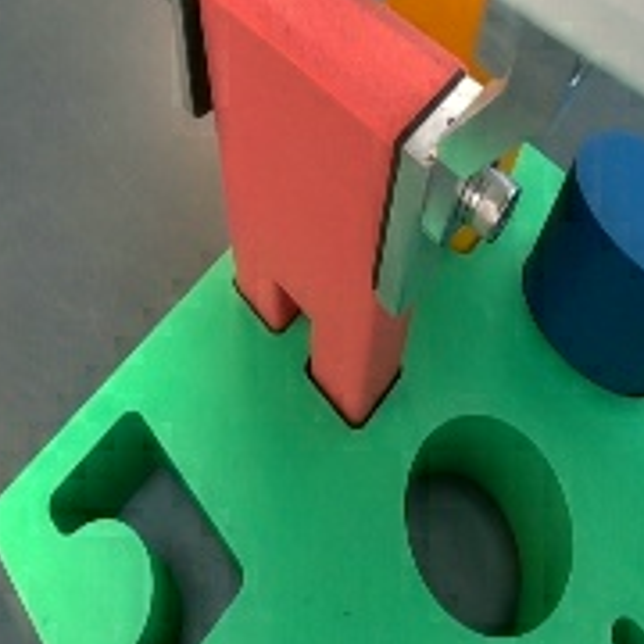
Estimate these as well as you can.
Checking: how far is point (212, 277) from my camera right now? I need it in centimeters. 21.6
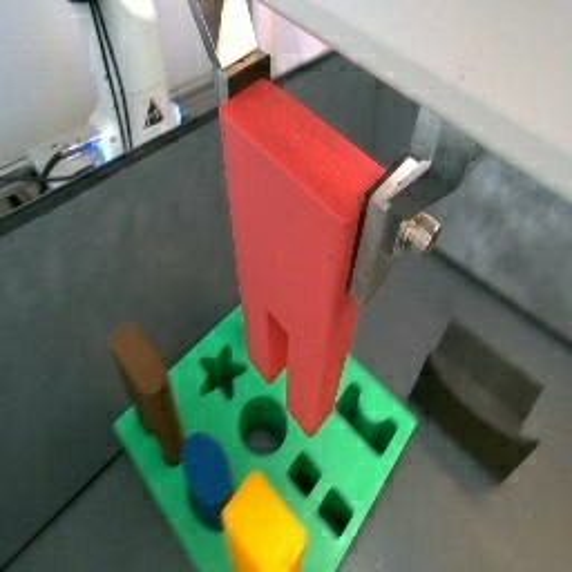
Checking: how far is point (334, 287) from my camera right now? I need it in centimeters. 12.7
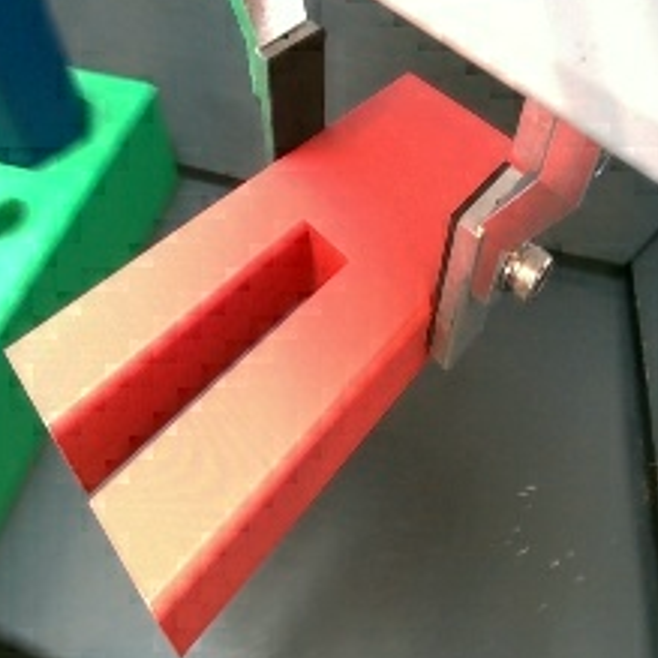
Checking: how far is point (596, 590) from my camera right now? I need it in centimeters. 18.4
